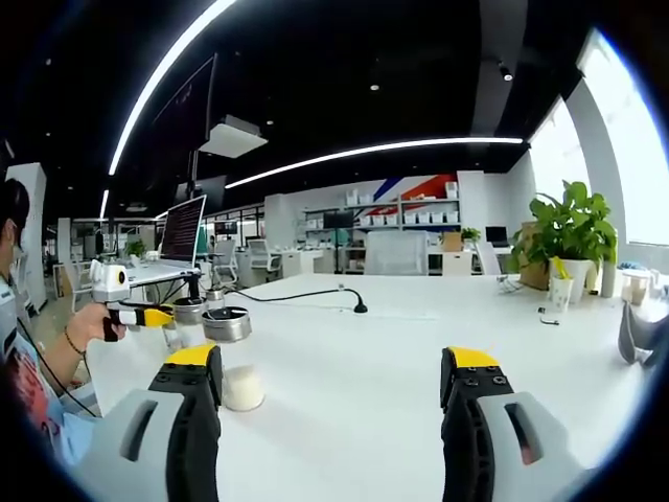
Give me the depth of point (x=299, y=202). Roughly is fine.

5.91 m.

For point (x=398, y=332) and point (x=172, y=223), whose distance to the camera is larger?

Point (x=172, y=223).

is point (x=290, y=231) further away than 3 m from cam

Yes.

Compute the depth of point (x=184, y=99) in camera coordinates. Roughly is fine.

0.52 m.

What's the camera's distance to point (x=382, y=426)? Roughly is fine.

0.17 m.

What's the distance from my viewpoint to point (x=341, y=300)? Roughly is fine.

0.71 m.

